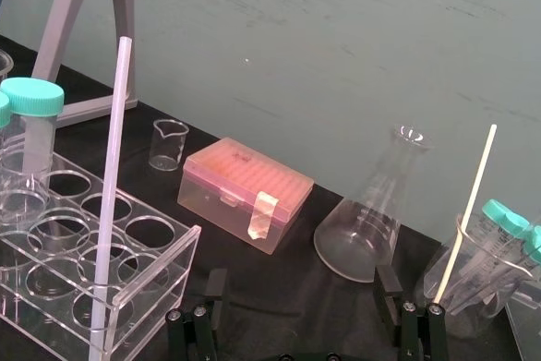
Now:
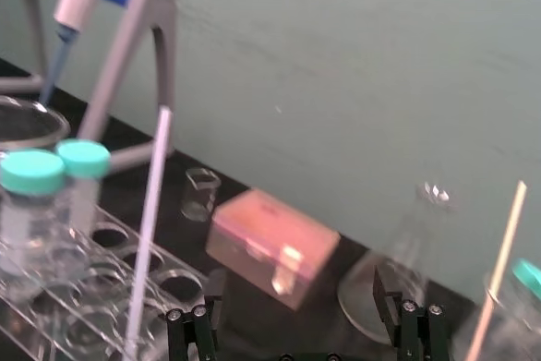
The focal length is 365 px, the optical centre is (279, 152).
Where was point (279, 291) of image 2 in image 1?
[253, 236]
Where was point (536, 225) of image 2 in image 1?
[498, 172]
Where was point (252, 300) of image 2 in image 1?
[227, 247]
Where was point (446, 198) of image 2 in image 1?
[420, 138]
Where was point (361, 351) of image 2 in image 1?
[336, 290]
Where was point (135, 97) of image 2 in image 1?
[92, 48]
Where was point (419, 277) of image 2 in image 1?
[392, 220]
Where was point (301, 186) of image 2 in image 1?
[272, 139]
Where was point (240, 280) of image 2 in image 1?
[214, 228]
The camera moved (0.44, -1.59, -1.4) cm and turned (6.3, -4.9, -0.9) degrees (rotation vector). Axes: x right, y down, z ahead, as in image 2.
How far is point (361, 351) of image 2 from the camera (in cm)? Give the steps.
Match in image 1: (336, 290)
Lens distortion: small
With the camera's turn undone = (336, 290) rotated by (-6.3, 4.9, 0.9) degrees = (370, 342)
Disparity in x = 370 - 361 = 9 px, too small to triangulate
Depth by eye: about 32.7 cm
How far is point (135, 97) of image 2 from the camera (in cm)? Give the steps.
Match in image 1: (92, 48)
Lens distortion: small
With the camera's turn undone = (92, 48) rotated by (-6.3, 4.9, 0.9) degrees = (135, 91)
Disparity in y = 91 - 97 = -6 px, too small to triangulate
Depth by eye: about 95.3 cm
